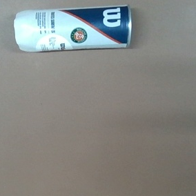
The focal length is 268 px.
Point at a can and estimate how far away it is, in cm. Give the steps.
Position in the image: (72, 29)
Opposite edges: (14, 32), (131, 26)
Apparent size = √((131 - 14)² + (32 - 26)²) = 117 px
Real size ≈ 21.1 cm
Distance = focal length · real size / apparent size = 268 · 21.1 / 117 = 48.3 cm
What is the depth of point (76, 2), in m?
0.525
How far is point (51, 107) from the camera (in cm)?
59.9
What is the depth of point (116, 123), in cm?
60.7
